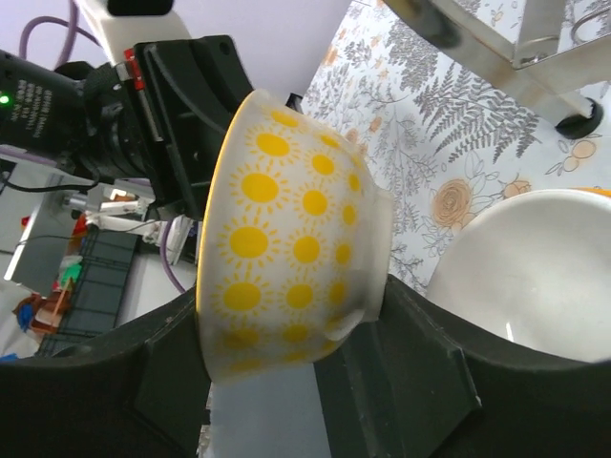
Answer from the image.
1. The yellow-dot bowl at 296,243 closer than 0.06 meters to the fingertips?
yes
